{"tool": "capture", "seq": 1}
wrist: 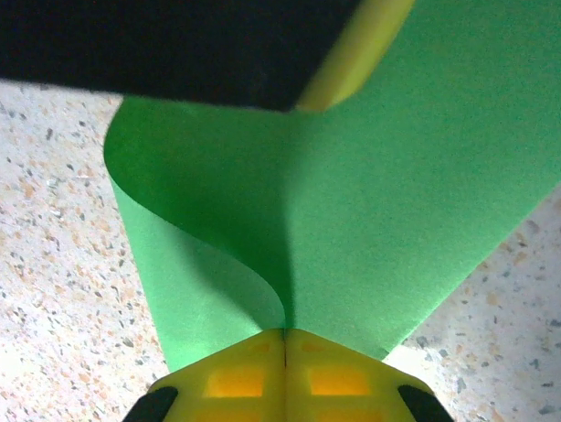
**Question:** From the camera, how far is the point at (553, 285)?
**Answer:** 0.080m

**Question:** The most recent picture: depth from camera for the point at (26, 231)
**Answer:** 0.133m

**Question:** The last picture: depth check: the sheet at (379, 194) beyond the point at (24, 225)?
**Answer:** Nope

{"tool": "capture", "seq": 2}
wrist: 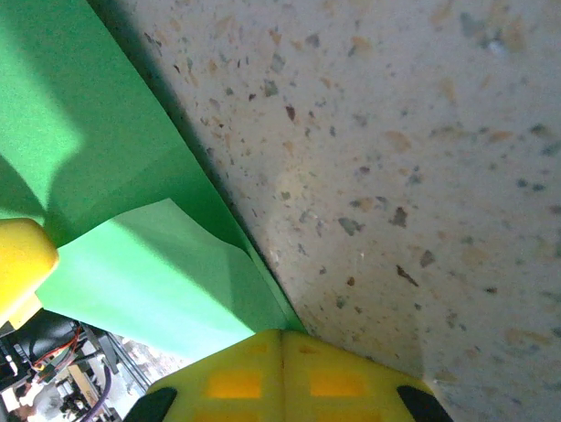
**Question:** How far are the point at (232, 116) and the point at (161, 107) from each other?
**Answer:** 0.024m

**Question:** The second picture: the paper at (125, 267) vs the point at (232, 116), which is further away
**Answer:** The paper at (125, 267)

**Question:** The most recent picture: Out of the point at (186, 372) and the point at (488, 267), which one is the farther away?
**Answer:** The point at (186, 372)

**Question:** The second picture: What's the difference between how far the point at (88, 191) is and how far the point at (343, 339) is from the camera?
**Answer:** 0.034m

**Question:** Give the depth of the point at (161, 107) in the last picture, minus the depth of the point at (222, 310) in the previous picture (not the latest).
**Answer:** -0.024m

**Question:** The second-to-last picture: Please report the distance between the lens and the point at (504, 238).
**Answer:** 0.081m

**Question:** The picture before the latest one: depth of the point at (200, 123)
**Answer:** 0.098m

